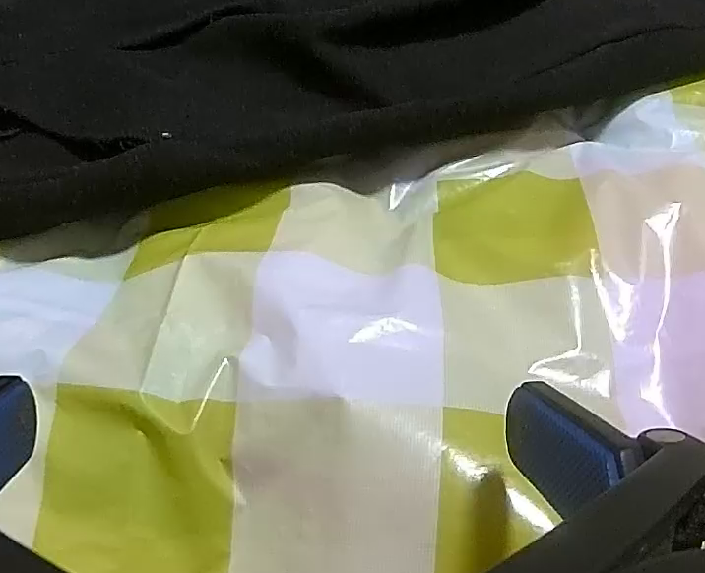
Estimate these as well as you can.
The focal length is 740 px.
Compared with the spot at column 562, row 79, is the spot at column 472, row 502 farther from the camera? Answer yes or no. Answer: no
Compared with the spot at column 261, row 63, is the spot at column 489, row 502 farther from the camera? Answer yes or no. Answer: no
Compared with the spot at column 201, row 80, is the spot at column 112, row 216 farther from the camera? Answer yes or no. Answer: no
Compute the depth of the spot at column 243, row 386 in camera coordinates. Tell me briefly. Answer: Around 196 mm.
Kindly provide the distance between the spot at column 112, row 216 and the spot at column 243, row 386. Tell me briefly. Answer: 109 mm
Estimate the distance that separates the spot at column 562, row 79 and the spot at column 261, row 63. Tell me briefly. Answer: 132 mm
